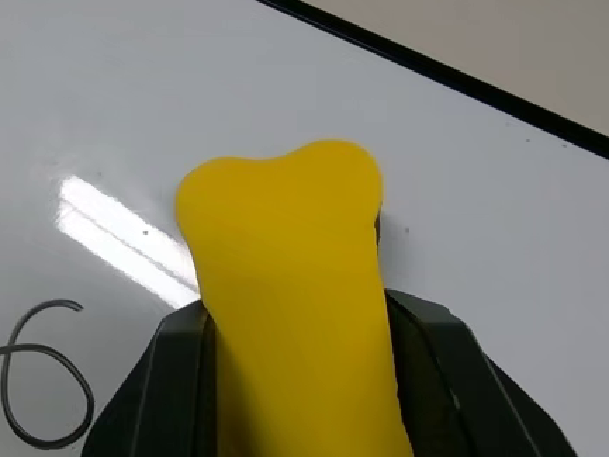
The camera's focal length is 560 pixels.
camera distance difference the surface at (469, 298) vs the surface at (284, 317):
2.5 cm
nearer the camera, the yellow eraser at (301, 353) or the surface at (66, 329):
the yellow eraser at (301, 353)
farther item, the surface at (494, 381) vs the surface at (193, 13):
the surface at (193, 13)
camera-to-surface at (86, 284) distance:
11.5 cm
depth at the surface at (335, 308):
8.7 cm
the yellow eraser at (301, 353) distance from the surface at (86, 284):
5.6 cm
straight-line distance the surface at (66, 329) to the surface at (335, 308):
6.0 cm
